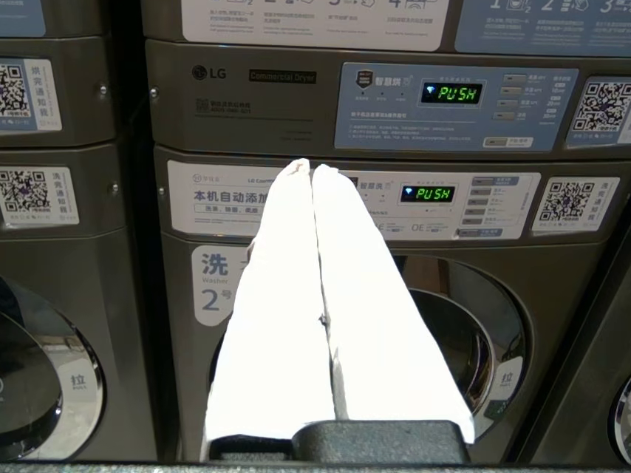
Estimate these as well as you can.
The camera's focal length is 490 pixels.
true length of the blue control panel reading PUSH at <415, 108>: 28.0 centimetres
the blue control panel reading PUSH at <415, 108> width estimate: 10.2 centimetres
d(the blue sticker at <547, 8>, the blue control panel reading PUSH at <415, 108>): 17.0 centimetres
